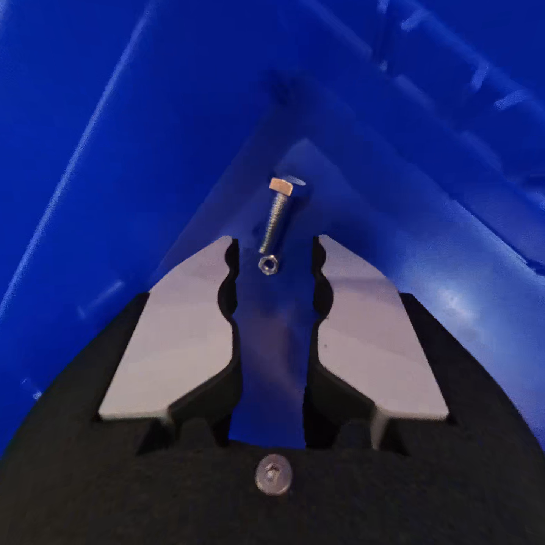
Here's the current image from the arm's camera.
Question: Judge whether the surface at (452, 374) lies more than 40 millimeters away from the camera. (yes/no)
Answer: Yes.

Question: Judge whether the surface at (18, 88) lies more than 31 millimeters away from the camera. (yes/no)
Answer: Yes.

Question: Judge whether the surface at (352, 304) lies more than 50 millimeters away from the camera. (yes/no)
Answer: Yes.

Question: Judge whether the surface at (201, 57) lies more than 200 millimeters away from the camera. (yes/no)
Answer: No.

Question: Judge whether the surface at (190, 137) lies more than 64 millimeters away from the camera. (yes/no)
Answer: Yes.

